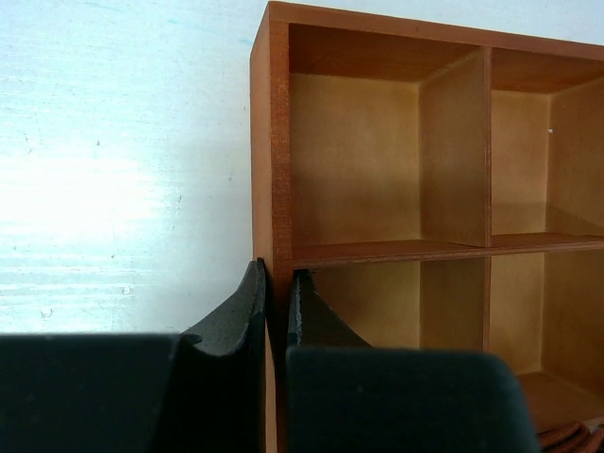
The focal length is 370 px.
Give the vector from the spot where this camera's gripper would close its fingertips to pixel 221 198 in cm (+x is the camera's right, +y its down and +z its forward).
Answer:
(-3.0, -3.1, 1.6)

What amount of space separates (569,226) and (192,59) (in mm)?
209

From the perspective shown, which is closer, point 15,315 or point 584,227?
point 15,315

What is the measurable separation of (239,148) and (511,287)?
16.8cm

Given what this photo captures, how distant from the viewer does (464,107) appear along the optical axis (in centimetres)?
15.4

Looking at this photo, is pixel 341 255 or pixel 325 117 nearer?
pixel 341 255

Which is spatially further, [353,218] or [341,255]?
[353,218]

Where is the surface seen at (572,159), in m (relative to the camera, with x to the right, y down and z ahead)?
(0.145, -0.037, 0.195)

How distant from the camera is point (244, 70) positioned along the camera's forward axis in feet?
0.54

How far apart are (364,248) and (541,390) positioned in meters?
0.13

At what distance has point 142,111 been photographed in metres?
0.15

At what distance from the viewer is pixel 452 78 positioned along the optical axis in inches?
6.29

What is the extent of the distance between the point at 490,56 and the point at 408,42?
34mm

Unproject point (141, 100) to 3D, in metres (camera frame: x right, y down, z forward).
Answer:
(-0.067, -0.054, 0.154)

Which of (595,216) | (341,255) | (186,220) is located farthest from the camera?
(595,216)

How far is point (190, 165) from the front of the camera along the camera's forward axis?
161 mm

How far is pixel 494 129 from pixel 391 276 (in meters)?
0.10

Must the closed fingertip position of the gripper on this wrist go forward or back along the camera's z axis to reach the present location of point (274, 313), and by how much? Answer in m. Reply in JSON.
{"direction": "back", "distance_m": 0.056}

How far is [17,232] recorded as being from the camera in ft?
0.47

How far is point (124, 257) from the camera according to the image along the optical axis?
15.6cm

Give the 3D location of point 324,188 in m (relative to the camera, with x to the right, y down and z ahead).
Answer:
(0.011, -0.019, 0.174)

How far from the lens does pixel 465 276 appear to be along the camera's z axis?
159mm

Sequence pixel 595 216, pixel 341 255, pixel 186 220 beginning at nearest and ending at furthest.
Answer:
pixel 341 255, pixel 186 220, pixel 595 216

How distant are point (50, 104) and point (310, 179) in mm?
111

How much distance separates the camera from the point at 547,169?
0.21m

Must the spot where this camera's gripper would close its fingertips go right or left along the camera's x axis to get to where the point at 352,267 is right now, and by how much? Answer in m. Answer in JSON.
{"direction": "right", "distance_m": 0.031}

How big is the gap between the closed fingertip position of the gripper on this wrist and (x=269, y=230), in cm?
3.0
